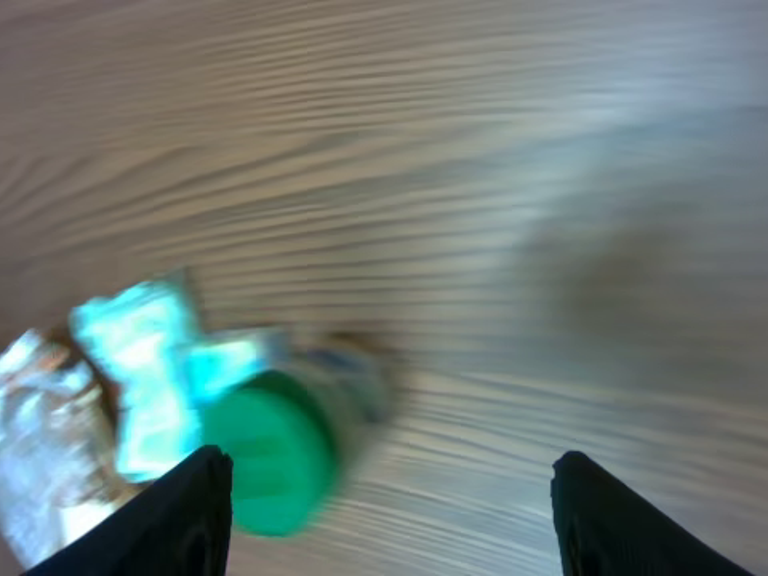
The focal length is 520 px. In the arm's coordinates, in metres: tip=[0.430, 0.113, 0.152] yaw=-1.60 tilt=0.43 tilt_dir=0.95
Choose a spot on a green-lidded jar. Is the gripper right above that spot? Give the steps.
Green-lidded jar: pixel (290, 423)
Going straight down, the gripper lands at: (527, 299)
Offset right in the image ≈ -0.077 m
Offset up in the image ≈ -0.038 m
Image right, in the arm's axes = (cos(yaw), sin(yaw)) = (cos(-1.60), sin(-1.60)) = (-0.029, -1.000)
Image up, in the arm's axes = (-sin(yaw), cos(yaw)) = (1.000, -0.029)
Move = offset right × image right + offset up × image up = -0.077 × (-0.029, -1.000) + (-0.038) × (1.000, -0.029) = (-0.036, 0.078) m
Goal = tip + move = (0.430, 0.113) + (-0.036, 0.078) = (0.394, 0.191) m
Length of the move = √((-0.036)² + 0.078²) = 0.086 m
Lined up (within 0.02 m)? 0.086 ≥ 0.02, so no
